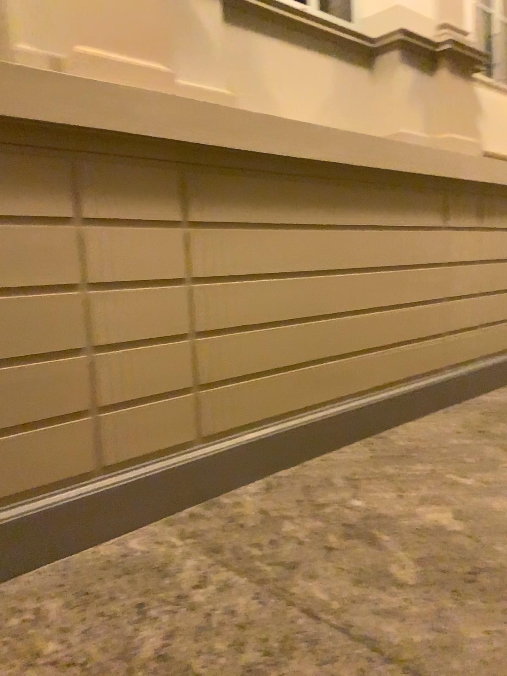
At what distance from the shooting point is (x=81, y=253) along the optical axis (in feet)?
8.68

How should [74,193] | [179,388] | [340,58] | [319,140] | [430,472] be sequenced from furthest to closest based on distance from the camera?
[340,58] > [319,140] > [430,472] > [179,388] > [74,193]

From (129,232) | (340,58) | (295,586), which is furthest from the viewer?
(340,58)

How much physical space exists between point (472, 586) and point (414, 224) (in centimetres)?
318

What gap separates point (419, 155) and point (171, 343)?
268 cm

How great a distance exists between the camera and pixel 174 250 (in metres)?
3.02

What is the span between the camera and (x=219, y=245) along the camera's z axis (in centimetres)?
323

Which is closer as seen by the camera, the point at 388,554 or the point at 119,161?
the point at 388,554

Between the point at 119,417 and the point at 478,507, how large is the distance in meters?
1.89

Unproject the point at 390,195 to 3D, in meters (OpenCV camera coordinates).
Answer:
(1.10, -1.07, 4.44)

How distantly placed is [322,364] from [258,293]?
2.63 feet

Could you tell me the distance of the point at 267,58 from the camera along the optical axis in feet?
13.0

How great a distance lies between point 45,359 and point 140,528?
0.98m

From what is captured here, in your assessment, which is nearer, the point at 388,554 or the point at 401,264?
the point at 388,554

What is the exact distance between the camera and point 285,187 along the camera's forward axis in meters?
3.58

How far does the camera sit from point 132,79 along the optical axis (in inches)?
108

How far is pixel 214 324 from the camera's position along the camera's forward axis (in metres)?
3.24

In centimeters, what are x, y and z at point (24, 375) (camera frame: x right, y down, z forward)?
(-101, 20, 248)

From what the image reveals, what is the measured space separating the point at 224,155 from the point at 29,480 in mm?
1984

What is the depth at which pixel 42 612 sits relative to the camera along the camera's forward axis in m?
2.14

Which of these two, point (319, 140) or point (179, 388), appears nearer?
point (179, 388)

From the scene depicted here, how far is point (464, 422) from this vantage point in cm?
431

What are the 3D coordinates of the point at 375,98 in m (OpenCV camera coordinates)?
(1.00, -1.91, 4.59)
